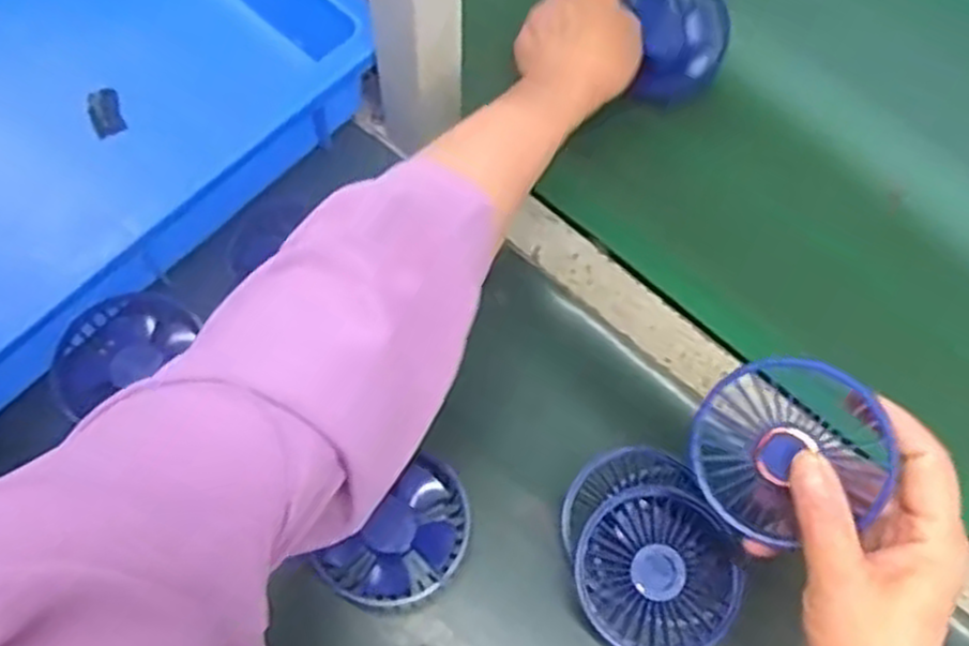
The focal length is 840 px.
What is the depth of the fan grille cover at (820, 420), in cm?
38.2
